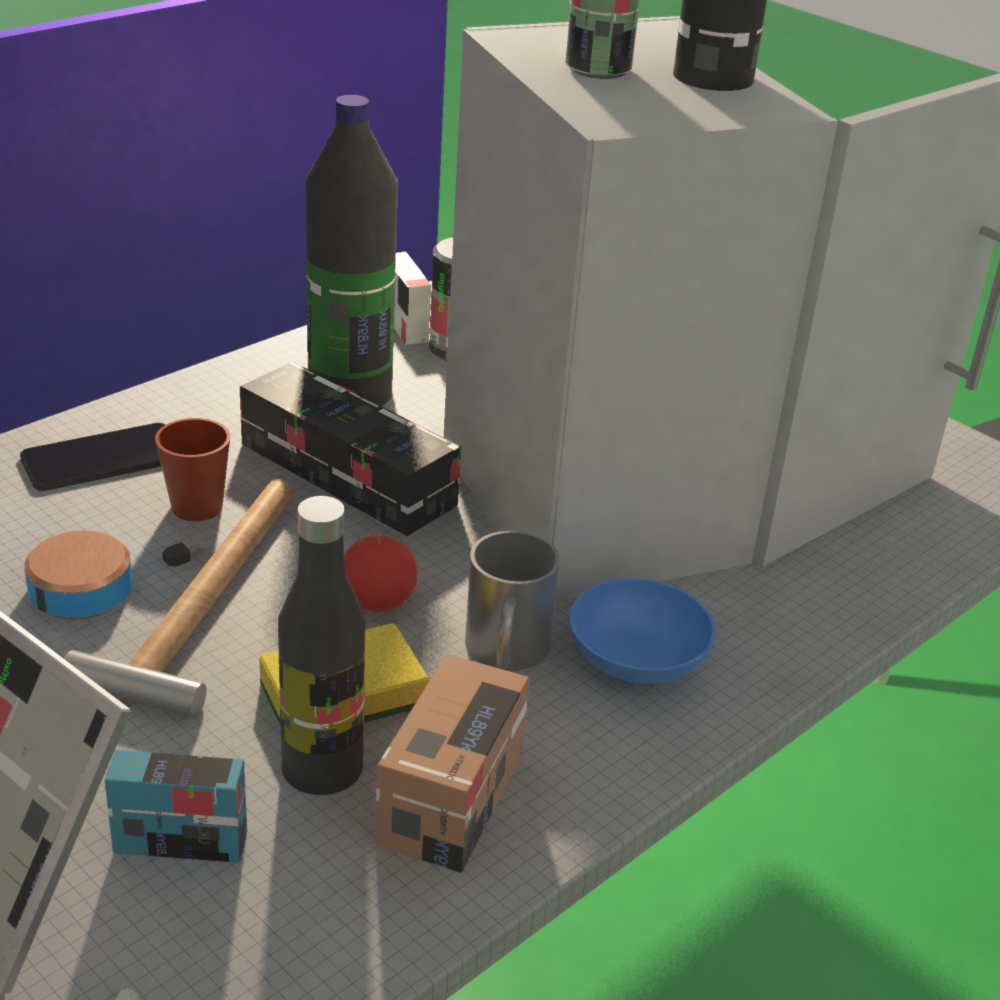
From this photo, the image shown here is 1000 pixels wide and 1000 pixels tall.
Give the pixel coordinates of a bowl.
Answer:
(642, 630)

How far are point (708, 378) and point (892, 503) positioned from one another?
0.333 m

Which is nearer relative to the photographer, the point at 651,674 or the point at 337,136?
the point at 651,674

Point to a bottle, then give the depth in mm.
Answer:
(321, 659), 1015 mm

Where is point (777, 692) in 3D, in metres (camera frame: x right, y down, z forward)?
(0.224, 0.155, 1.212)

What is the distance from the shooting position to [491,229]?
49.84 inches

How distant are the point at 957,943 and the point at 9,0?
4.684 m

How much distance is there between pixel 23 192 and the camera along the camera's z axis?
1.636 m

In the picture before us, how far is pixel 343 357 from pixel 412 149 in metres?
0.621

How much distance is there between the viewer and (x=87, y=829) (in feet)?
3.430

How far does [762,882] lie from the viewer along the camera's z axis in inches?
84.59

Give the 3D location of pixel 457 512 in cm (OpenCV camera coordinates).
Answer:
(-3.9, 1.2, 139.4)

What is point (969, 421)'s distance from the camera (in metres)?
3.281

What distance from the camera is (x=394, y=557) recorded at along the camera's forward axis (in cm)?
123.6

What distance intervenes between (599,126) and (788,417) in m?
0.320

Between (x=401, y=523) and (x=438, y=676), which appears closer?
(x=438, y=676)

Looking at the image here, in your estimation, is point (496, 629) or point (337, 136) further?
point (337, 136)

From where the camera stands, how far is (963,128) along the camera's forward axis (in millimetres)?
1226

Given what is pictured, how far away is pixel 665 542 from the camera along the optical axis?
1.302 metres
